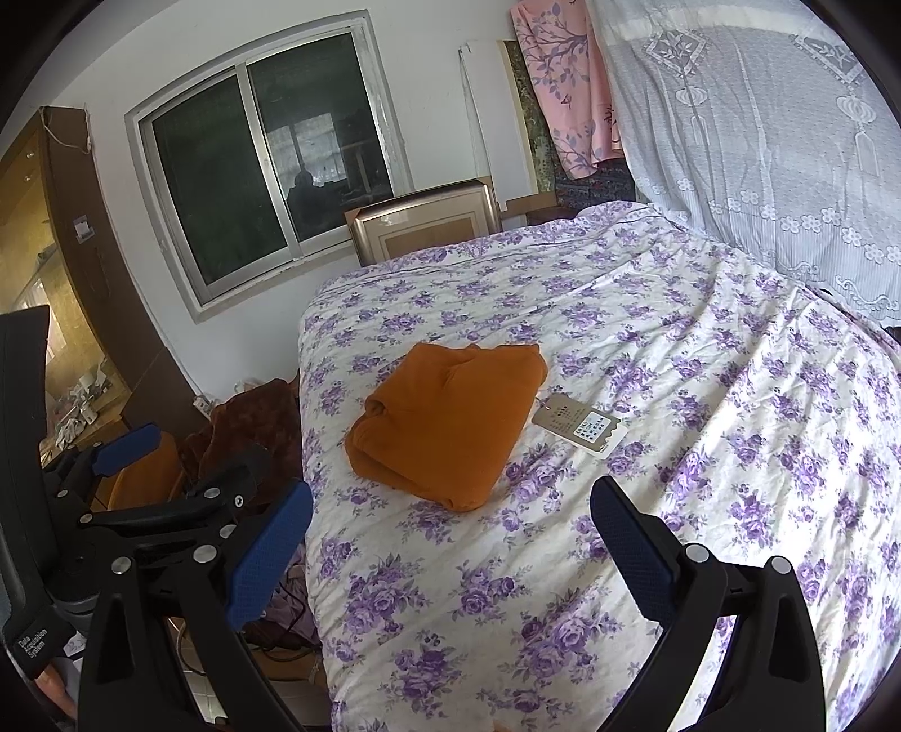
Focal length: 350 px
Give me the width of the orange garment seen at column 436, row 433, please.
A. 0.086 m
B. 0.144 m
B
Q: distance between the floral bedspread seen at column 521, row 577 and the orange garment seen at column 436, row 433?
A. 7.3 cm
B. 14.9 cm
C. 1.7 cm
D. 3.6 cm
B
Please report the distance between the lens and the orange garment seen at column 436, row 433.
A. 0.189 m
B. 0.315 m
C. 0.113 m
B
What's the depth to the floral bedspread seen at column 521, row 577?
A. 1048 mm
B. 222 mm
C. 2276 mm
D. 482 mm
B
